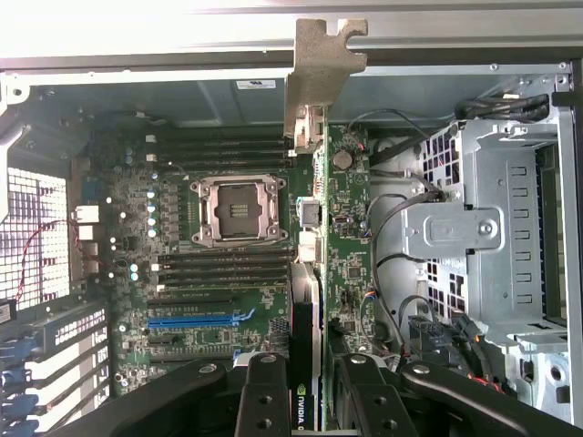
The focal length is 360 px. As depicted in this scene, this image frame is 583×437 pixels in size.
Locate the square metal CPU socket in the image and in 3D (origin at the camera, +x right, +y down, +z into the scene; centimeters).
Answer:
[231,209], at (-6.3, -1.4, 38.4)

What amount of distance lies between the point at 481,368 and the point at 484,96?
23.9 centimetres

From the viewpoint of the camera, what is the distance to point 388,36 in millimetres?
411

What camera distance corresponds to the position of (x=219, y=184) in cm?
38.4

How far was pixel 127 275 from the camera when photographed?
1.253 ft

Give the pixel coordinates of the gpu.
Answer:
(305, 300)

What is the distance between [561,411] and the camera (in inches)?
10.96

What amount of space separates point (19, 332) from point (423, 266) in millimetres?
380

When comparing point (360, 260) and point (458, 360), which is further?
point (360, 260)

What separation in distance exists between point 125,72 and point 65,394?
0.27 meters

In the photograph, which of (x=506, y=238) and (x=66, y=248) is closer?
(x=506, y=238)

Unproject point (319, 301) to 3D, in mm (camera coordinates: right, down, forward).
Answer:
(11, 29, 132)

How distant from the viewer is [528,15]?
0.41 m

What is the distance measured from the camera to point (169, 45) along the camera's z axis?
15.97 inches

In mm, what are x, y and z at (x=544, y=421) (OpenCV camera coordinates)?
(54, 43, 76)

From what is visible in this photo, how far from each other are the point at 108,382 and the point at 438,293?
1.182ft

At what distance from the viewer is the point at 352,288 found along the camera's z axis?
39.0cm

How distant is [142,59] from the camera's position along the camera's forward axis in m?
0.24

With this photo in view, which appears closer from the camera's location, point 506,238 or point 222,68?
point 222,68
